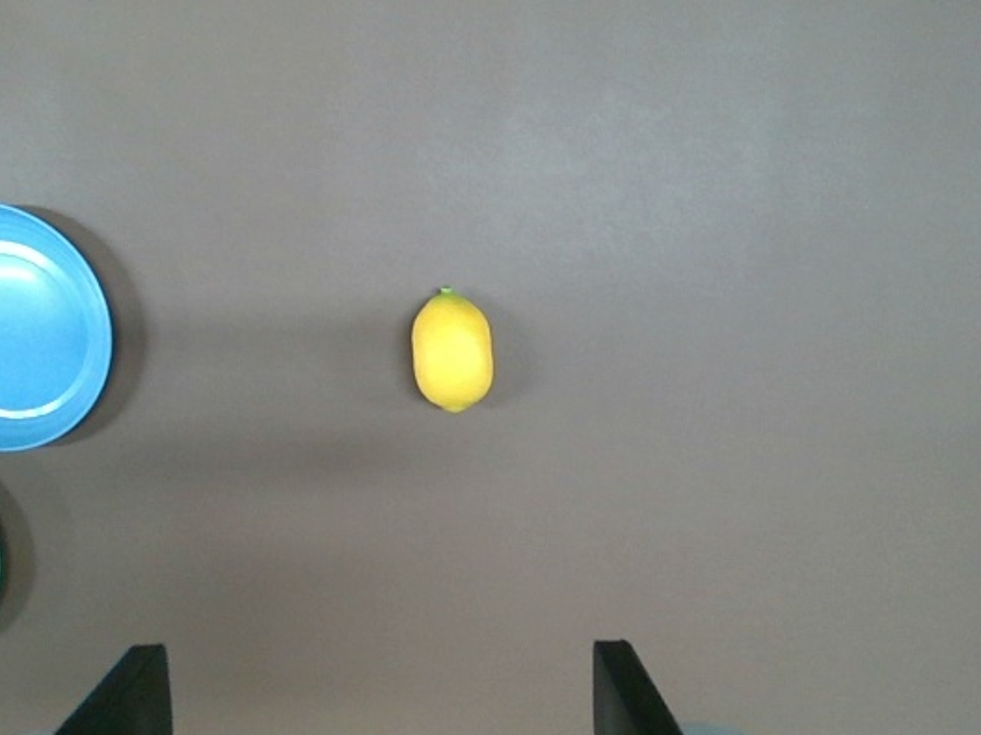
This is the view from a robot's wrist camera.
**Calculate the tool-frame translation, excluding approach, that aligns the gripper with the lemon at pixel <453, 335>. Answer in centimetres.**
It's 3 cm right and 6 cm up in the gripper's frame.

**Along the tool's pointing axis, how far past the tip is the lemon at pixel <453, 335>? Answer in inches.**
14 in.

